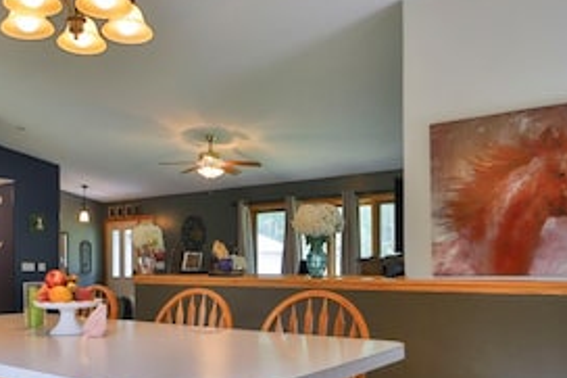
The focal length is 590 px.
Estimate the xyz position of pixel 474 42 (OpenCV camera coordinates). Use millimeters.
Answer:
(1178, -881, 3782)

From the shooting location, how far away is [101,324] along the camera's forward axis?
76.3 inches

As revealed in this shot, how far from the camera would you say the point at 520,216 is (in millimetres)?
3483

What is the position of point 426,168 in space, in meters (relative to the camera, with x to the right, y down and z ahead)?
(0.93, -0.12, 3.91)

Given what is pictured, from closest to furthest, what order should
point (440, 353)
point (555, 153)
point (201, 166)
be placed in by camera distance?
point (440, 353), point (555, 153), point (201, 166)

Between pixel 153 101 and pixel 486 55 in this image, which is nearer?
pixel 486 55

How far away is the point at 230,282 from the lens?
336 cm

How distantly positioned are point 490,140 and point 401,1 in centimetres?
116

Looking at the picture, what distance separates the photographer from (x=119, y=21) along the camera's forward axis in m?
2.35

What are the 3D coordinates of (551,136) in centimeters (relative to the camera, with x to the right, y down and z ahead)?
(152, -28, 343)

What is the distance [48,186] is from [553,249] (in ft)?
25.1

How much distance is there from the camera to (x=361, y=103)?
586cm

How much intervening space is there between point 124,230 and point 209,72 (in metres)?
7.46

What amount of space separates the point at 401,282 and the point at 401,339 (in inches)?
10.6

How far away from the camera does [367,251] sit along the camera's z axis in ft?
29.1

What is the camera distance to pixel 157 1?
4.06 meters

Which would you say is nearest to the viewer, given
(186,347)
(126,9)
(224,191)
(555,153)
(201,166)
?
(186,347)

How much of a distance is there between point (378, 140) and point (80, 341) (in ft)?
18.6

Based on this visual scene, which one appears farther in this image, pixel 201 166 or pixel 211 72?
pixel 201 166

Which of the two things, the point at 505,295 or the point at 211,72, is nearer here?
the point at 505,295

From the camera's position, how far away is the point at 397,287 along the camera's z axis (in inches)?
110

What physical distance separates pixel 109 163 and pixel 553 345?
7.55 m

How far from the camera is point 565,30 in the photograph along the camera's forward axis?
3.49m
